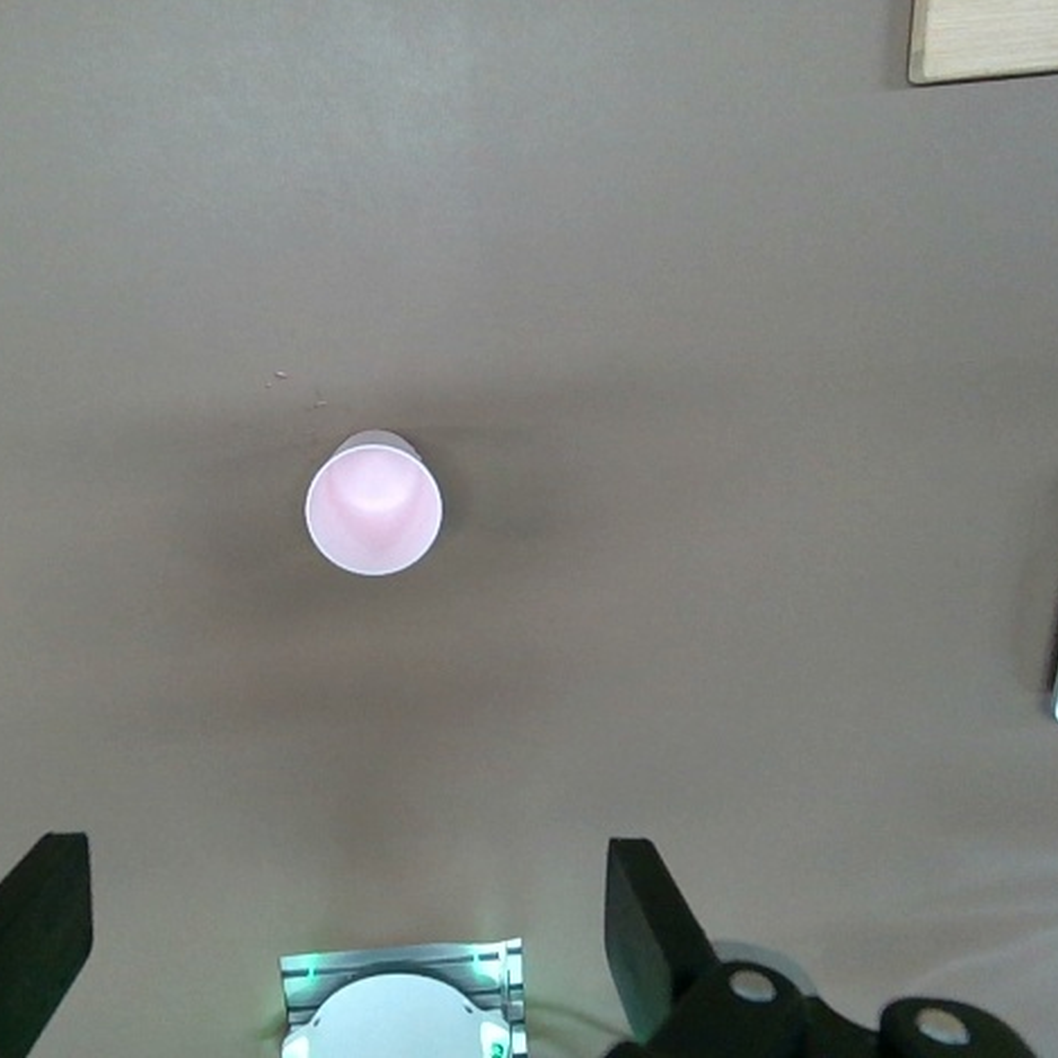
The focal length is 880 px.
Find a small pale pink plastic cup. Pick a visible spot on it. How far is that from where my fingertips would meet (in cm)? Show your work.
Where the fingertips would meet: at (353, 856), depth ≈ 16.4 cm
Small pale pink plastic cup: at (373, 499), depth ≈ 53.6 cm
Ahead = object depth - fingertip depth = 53.6 - 16.4 = 37.2 cm
Right of the fingertips ≈ -1.1 cm
Down from the fingertips ≈ -7.9 cm
Distance = √(ahead² + right² + down²) = √(37.2² + (-1.1)² + (-7.9)²) = 38.0 cm
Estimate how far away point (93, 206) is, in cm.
50.5
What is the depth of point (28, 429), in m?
0.55
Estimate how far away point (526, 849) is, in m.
0.67
